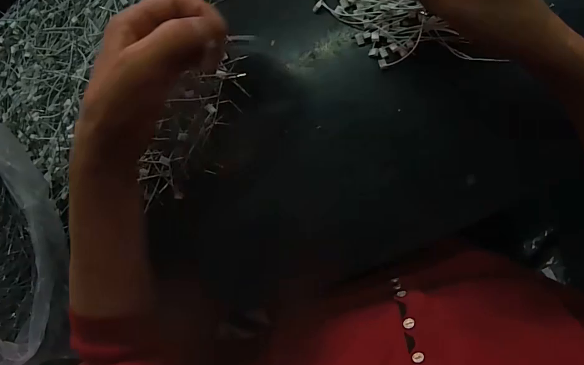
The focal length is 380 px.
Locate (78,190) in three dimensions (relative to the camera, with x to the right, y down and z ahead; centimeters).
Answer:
(-14.4, 0.7, 22.9)

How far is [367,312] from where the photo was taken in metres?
0.293

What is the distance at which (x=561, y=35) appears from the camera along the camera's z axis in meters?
0.167

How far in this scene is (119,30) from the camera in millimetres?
206

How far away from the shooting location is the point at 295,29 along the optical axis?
0.308 metres

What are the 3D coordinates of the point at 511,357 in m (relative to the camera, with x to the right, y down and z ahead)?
(0.151, 0.124, 0.214)

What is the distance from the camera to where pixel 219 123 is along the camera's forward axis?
1.072 ft

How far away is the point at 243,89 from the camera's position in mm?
324

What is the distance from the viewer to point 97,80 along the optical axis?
0.658 feet

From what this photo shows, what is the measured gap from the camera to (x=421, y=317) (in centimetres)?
27.2

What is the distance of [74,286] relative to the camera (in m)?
0.262

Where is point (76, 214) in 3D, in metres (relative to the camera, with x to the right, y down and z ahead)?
(-0.151, 0.024, 0.237)

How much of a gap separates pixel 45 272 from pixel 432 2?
409 mm
